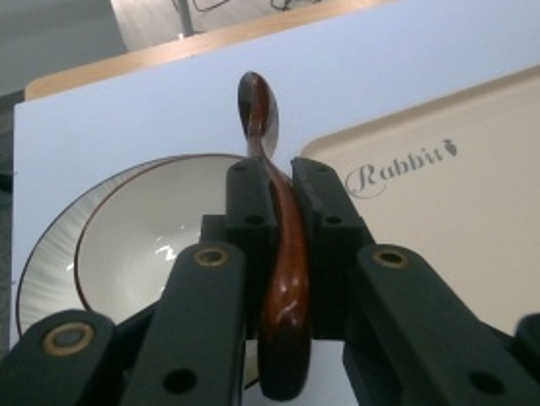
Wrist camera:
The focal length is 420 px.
what's the real distance the point at (240, 254) to the plate seen at (129, 254)
Tell me briefly.
Answer:
I get 17.4 cm.
What distance separates the point at (377, 131) from the camera? Tell me briefly.
Answer:
36.0 cm, roughly.
